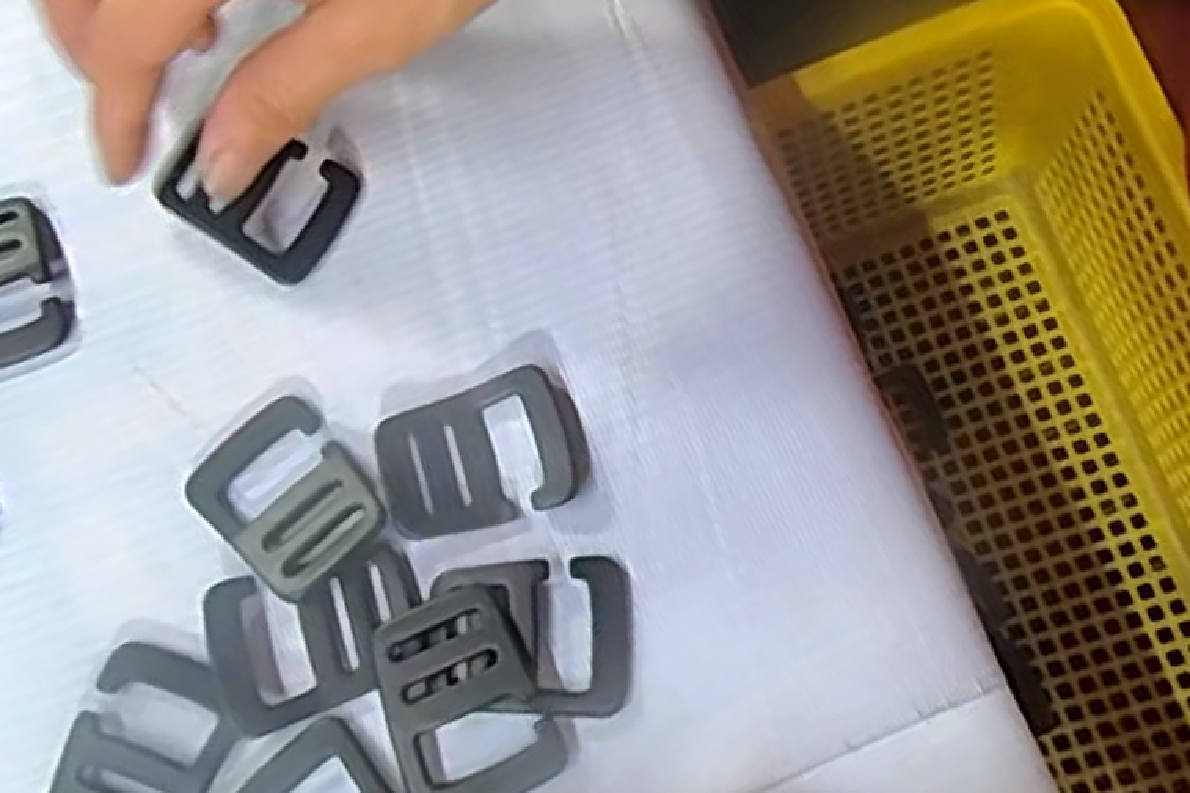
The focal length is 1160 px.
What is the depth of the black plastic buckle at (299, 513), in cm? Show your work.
Endpoints: (232, 432), (343, 564)
True span ≈ 3.9 cm
Span in the image = sqrt((343 - 232)^2 + (564 - 432)^2) = 172 px
Depth = focal length * true span / span in the image = 1160 * 3.9 / 172 = 26.3 cm
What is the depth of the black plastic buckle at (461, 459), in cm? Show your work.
Endpoints: (382, 489), (580, 423)
True span ≈ 4.7 cm
Span in the image = sqrt((580 - 382)^2 + (489 - 423)^2) = 209 px
Depth = focal length * true span / span in the image = 1160 * 4.7 / 209 = 26.1 cm
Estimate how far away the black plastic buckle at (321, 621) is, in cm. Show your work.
Endpoints: (207, 649), (420, 595)
True span ≈ 4.7 cm
Span in the image = sqrt((420 - 207)^2 + (649 - 595)^2) = 220 px
Depth = focal length * true span / span in the image = 1160 * 4.7 / 220 = 24.8 cm
